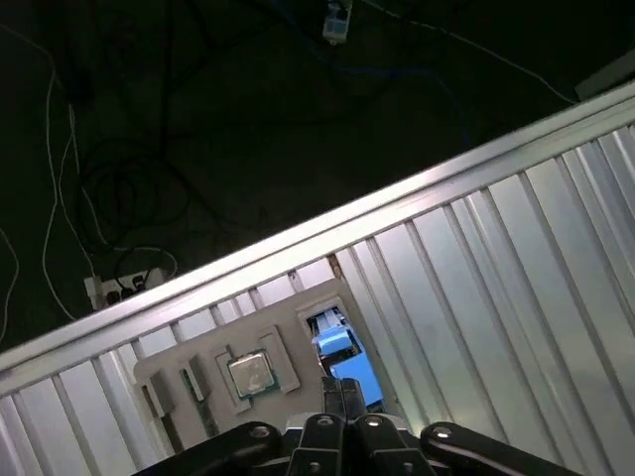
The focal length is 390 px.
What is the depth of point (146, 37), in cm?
121.1
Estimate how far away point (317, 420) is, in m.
0.112
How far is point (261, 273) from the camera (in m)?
0.367
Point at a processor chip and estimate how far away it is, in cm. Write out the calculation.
Pixel: (250, 371)
Opposite edges: (245, 356), (258, 393)
Apparent span = sqrt((258 - 245)^2 + (393 - 356)^2) = 39 px
Real span: about 3.4 cm
Distance from the camera = focal length * real span / apparent span = 390 * 3.4 / 39 = 34.0 cm
